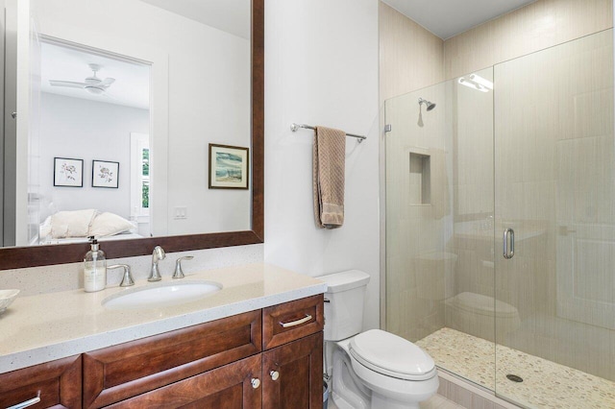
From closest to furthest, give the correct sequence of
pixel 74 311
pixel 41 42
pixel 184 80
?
1. pixel 74 311
2. pixel 41 42
3. pixel 184 80

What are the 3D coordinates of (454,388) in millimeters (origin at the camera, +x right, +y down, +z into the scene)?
(890, 1118, 1882)

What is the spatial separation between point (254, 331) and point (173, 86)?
109cm

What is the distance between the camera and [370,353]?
4.99 ft

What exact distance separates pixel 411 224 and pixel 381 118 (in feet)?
2.71

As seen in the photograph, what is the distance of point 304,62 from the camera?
1837 mm

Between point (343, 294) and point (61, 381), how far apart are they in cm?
131

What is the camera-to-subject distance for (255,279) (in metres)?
1.30

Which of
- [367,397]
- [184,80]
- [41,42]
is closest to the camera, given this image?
[41,42]

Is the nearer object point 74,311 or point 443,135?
point 74,311

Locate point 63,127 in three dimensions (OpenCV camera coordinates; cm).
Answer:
(-90, -29, 114)

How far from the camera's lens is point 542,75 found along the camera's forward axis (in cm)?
204

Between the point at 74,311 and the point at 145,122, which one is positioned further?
the point at 145,122

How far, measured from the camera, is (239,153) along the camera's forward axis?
158cm

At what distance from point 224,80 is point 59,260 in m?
1.04

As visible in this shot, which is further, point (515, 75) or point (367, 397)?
point (515, 75)

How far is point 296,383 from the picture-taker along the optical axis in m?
1.16

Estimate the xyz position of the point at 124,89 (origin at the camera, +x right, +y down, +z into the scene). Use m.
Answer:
(-0.74, -0.46, 1.25)

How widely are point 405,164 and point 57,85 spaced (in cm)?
206

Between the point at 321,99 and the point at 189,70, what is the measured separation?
80cm

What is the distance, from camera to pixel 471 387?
185 centimetres

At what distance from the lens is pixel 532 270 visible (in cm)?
211

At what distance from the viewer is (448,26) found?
2.65m
